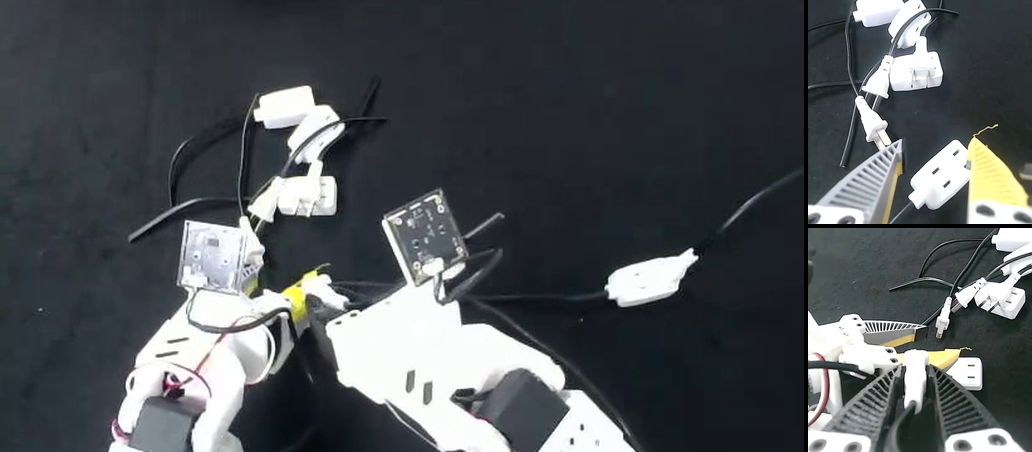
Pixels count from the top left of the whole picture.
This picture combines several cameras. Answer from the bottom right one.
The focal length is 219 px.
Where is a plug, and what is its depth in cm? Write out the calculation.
Position in the image: (916, 380)
Opposite edges: (904, 381), (926, 381)
Size in pixels = 926 - 904 = 22 px
Real size ~ 1.2 cm
Distance = focal length * real size / size in pixels = 219 * 1.2 / 22 = 11.9 cm
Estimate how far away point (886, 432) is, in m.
0.088
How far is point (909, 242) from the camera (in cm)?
34.6
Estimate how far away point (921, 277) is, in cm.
31.4
